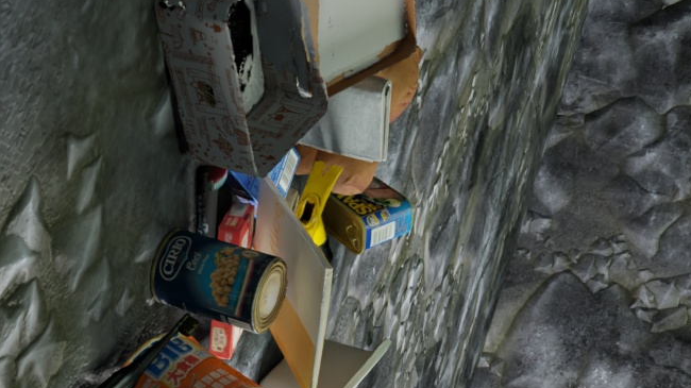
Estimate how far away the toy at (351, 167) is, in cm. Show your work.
Edges: (297, 168), (421, 58)
Real span ≈ 19.4 cm
Span in pixels = sqrt((421 - 297)^2 + (168 - 58)^2) = 166 px
Focal length ≈ 980 px
Depth = focal length * real span / span in pixels = 980 * 19.4 / 166 = 114.5 cm
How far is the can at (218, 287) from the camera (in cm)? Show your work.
Edges: (153, 260), (285, 298)
Real span ≈ 13.0 cm
Span in pixels = sqrt((285 - 153)^2 + (298 - 260)^2) = 137 px
Depth = focal length * real span / span in pixels = 980 * 13.0 / 137 = 93.0 cm
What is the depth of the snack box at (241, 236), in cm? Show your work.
Edges: (239, 200), (220, 358)
Real span ≈ 16.9 cm
Span in pixels = sqrt((239 - 220)^2 + (358 - 200)^2) = 159 px
Depth = focal length * real span / span in pixels = 980 * 16.9 / 159 = 104.2 cm
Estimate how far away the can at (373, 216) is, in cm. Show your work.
Edges: (325, 230), (406, 198)
Real span ≈ 11.2 cm
Span in pixels = sqrt((406 - 325)^2 + (230 - 198)^2) = 87 px
Depth = focal length * real span / span in pixels = 980 * 11.2 / 87 = 126.2 cm
